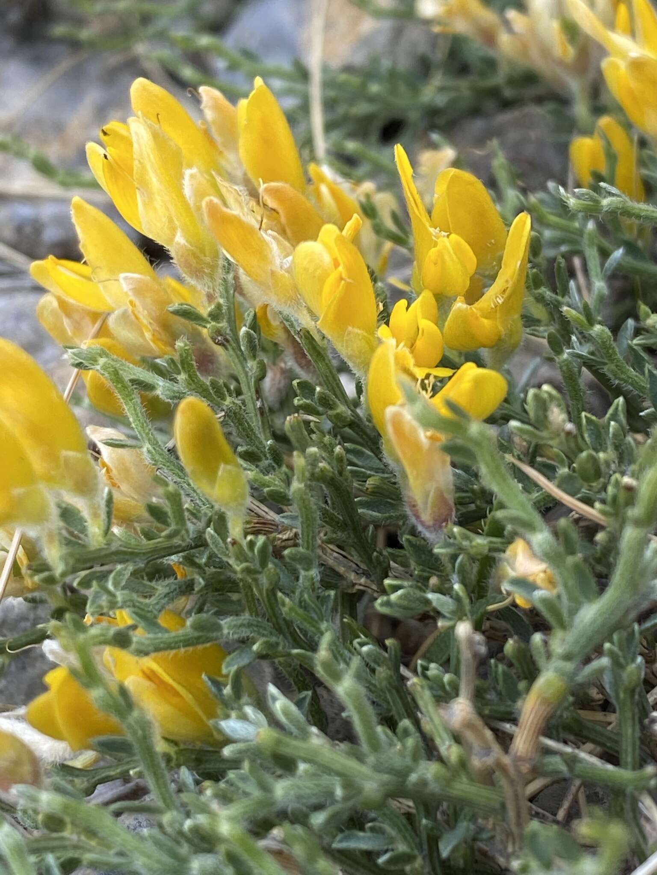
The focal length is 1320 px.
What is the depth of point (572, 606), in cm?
9.6
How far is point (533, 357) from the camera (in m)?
0.16
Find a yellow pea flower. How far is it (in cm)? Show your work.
Position in the image: (340, 292)
Edges: (322, 227), (362, 373)
Apparent size = √((362 - 322)² + (373 - 227)²) = 151 px
Real size ≈ 1.3 cm
Depth = focal length · real size / apparent size = 1320 · 1.3 / 151 = 11.4 cm
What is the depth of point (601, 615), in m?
0.09
